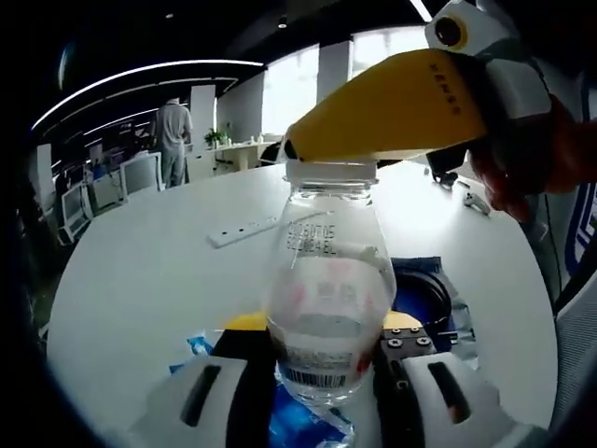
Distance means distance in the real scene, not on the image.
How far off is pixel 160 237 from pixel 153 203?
0.303 meters

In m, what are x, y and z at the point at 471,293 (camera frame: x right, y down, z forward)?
(0.224, 0.093, 0.212)

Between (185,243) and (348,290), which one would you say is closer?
(348,290)

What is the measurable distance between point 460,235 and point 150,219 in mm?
773

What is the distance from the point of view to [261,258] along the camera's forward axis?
28.5cm

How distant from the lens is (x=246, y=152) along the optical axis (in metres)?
3.400

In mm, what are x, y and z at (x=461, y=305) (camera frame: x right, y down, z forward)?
(175, 93, 182)

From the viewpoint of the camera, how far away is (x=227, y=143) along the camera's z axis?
9.592ft

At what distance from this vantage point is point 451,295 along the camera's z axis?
201mm

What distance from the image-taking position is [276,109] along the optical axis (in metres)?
3.521

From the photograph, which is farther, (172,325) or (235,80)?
(235,80)

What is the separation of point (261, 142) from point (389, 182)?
309.1 cm

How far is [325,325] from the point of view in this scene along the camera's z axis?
6.7 centimetres

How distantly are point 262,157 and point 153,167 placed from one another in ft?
4.914

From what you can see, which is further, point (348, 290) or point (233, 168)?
point (233, 168)

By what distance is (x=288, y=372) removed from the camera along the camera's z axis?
0.270 feet

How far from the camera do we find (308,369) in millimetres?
75

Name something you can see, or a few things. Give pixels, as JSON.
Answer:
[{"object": "white table", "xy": [140, 280]}]
